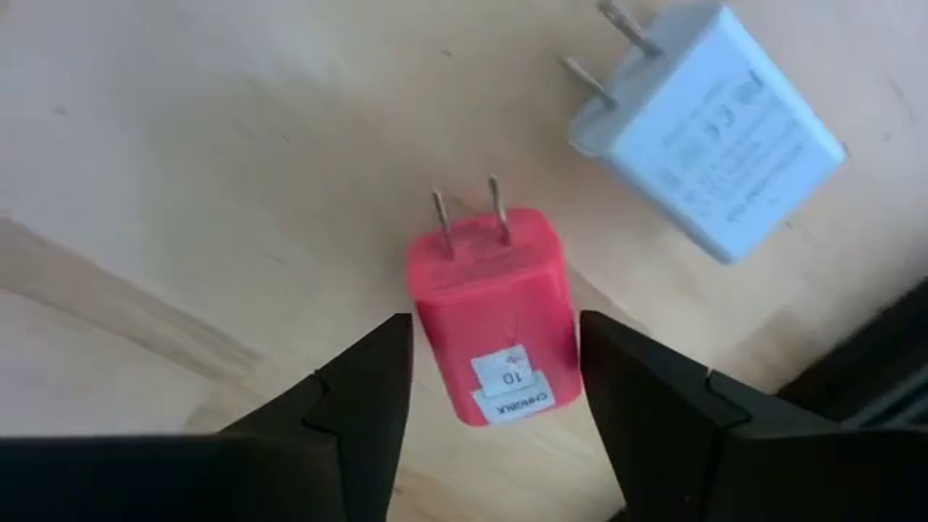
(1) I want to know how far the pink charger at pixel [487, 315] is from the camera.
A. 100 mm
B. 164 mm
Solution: A
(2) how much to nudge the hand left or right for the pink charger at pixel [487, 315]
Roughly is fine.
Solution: left 5 mm
